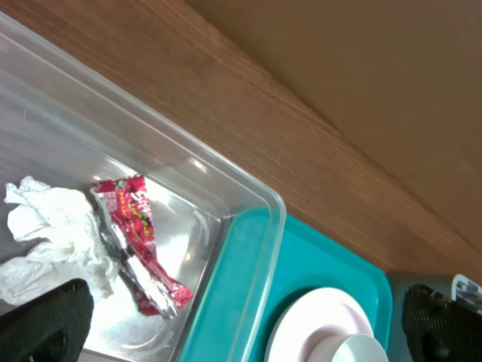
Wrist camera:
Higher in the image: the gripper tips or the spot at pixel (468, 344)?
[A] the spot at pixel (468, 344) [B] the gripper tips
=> B
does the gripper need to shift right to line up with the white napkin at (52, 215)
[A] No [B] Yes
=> A
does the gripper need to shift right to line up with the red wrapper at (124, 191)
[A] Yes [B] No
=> B
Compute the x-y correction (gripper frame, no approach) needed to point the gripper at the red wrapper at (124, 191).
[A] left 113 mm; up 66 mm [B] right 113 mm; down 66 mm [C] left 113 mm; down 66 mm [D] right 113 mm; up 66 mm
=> C
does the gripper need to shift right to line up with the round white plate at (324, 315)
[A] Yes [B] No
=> A
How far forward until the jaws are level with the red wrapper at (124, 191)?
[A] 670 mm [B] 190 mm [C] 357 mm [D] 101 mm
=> B
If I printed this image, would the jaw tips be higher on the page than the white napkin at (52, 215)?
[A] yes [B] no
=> B
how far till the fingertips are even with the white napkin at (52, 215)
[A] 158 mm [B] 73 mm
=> A
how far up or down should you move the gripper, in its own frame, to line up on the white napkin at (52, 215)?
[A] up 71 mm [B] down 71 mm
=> B
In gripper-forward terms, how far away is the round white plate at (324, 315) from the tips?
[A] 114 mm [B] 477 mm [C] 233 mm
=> C
